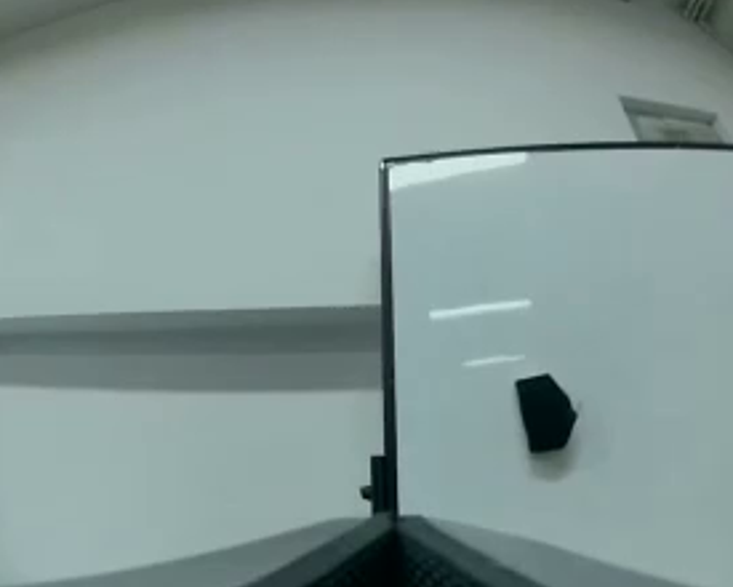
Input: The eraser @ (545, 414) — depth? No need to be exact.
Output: 0.53 m
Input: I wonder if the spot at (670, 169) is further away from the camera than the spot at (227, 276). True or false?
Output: False
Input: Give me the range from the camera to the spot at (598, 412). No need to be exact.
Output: 0.54 m
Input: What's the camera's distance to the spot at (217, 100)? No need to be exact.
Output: 1.18 m
